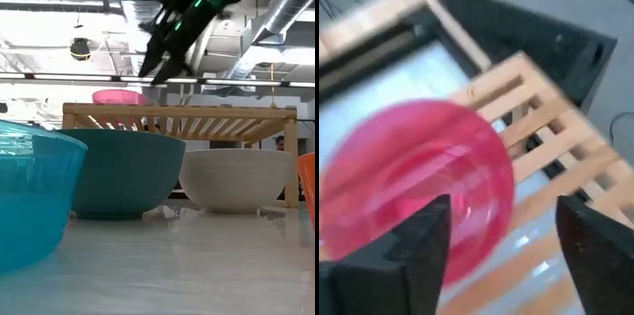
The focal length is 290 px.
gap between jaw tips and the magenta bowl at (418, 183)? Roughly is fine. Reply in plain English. From the end effector fingertips to the magenta bowl at (418, 183) it is 11 centimetres.
